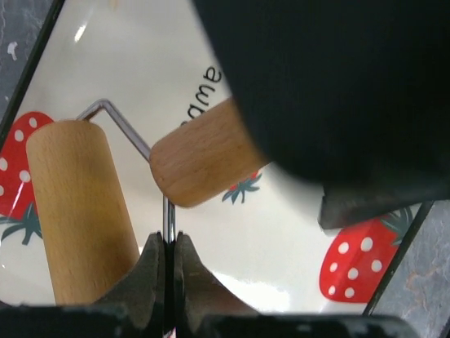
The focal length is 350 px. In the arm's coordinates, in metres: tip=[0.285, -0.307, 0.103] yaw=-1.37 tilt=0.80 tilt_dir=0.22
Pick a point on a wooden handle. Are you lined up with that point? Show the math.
Wooden handle: pixel (90, 245)
Where the gripper would land if lowered straight down: (176, 214)
Error right in the image ≈ -0.032 m
Error up in the image ≈ -0.001 m
Image right, in the arm's axes = (cos(yaw), sin(yaw)) = (cos(-1.37), sin(-1.37)) = (0.199, -0.980)
Image up, in the arm's axes = (-sin(yaw), cos(yaw)) = (0.980, 0.199)
Move = error right * image right + error up * image up = -0.032 * (0.199, -0.980) + (-0.001) * (0.980, 0.199) = (-0.007, 0.031) m
Goal = tip + move = (0.285, -0.307) + (-0.007, 0.031) = (0.278, -0.276) m
Distance to move = sqrt((-0.007)^2 + 0.031^2) = 0.032 m
Lined up (within 0.02 m)? 0.032 >= 0.02, so no
